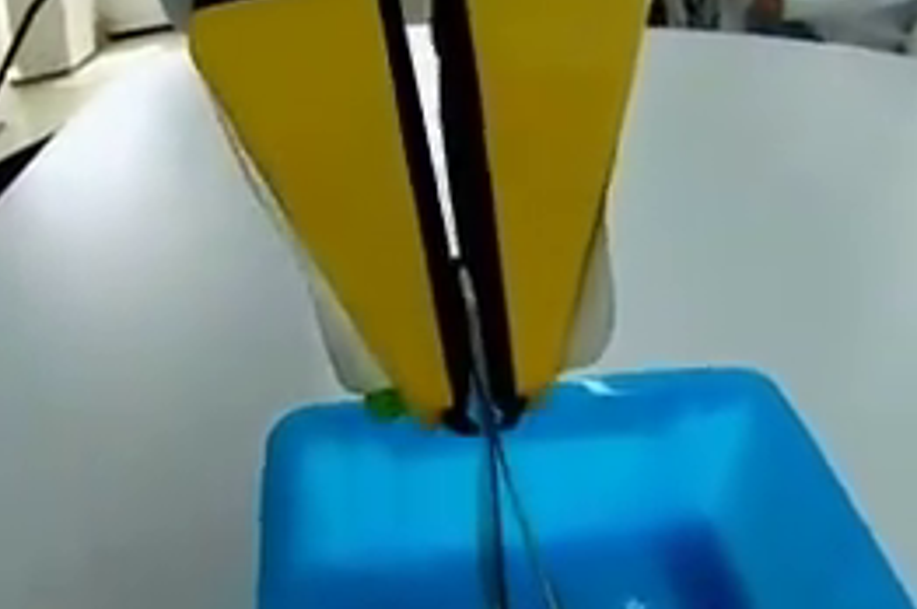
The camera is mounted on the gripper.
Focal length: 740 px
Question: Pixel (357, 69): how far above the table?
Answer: 14.2 cm.

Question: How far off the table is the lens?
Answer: 16.2 cm.

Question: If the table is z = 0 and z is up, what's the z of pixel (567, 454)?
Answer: 3.4 cm.

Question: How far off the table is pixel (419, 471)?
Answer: 3.5 cm.

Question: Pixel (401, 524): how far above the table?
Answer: 1.9 cm.

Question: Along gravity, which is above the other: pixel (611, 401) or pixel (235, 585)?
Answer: Pixel (611, 401).

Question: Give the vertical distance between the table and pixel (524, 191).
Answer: 13.2 cm.

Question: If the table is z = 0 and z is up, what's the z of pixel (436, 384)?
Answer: 11.7 cm.

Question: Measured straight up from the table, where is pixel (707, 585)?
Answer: 0.0 cm.

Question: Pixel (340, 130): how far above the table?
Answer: 13.7 cm.

